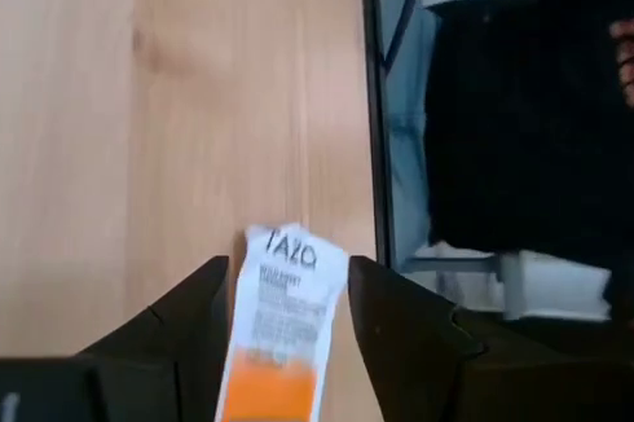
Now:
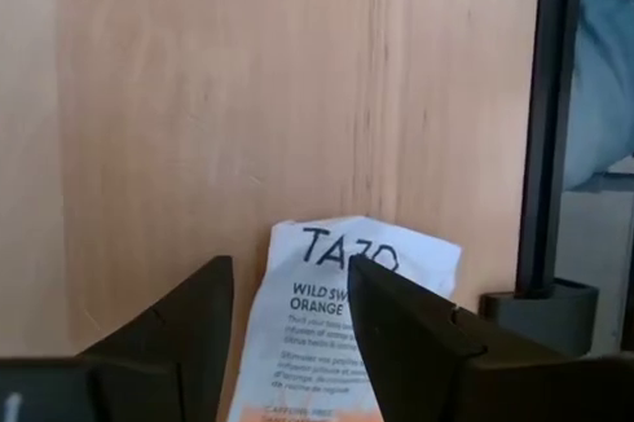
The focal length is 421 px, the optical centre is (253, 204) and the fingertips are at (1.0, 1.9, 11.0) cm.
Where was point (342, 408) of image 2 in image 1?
[292, 355]
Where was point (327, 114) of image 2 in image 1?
[271, 167]
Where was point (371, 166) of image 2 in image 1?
[295, 199]
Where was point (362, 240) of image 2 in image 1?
[297, 239]
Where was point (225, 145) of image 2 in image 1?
[219, 179]
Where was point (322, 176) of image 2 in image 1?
[269, 200]
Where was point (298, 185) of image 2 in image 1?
[257, 205]
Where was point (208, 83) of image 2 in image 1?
[209, 143]
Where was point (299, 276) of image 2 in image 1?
[263, 260]
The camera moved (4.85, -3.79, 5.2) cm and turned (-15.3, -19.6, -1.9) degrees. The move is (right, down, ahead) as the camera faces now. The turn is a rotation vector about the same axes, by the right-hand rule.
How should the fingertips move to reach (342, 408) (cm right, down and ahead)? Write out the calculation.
Same point in image 1: (292, 355)
Lens distortion: small
Without the rotation = (292, 355) rotated by (15.3, 19.6, 1.9) degrees = (438, 247)
Parallax in y = 247 - 408 = -161 px
Pixels from centre = 247 - 204 = 43 px
Depth = (focal length × move down - pixels from centre × move ahead) / parallax = (421 × (-3.79) - 43 × 5.2) / (-161) = (-1595.59 - 223.6) / (-161) = -1819.19 / (-161) = 11.3 cm
Right of the camera = (x - centre x) × depth / focal length = (342 - 253) × 11.3 / 421 = 2.4 cm
Down from the camera = (y - centre y) × depth / focal length = (408 - 204) × 11.3 / 421 = 5.5 cm
From the fingertips = (right, down, depth) - fingertips = (2.4, 5.5, 11.3) - (1.0, 1.9, 11.0) = (1.4, 3.6, 0.3) cm
If I closed now, would that point be between the fingertips? no
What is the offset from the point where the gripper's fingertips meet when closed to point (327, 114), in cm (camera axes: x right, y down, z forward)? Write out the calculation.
Same point in image 1: (271, 167)
Lens distortion: small
Without the rotation = (271, 167) rotated by (15.3, 19.6, 1.9) degrees = (434, 42)
Parallax in x = 434 - 327 = 107 px
Pixels from centre = 434 - 253 = 181 px
Depth = (focal length × move right - pixels from centre × move ahead) / parallax = (421 × 4.85 - 181 × 5.2) / 107 = (2041.85 - 941.2) / 107 = 1100.65 / 107 = 10.3 cm
Right of the camera = (x - centre x) × depth / focal length = (327 - 253) × 10.3 / 421 = 1.8 cm
Down from the camera = (y - centre y) × depth / focal length = (114 - 204) × 10.3 / 421 = -2.2 cm
From the fingertips = (right, down, depth) - fingertips = (1.8, -2.2, 10.3) - (1.0, 1.9, 11.0) = (0.8, -4.1, -0.7) cm
If I closed now, would that point be between the fingertips? no
